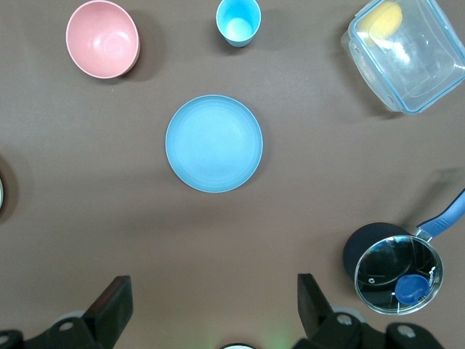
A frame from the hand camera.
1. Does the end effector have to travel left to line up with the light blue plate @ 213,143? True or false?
True
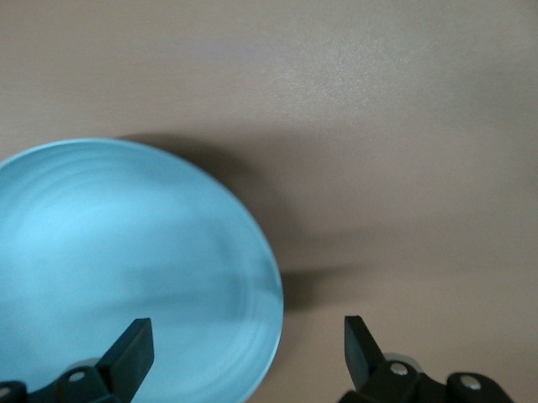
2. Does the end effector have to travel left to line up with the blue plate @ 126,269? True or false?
True
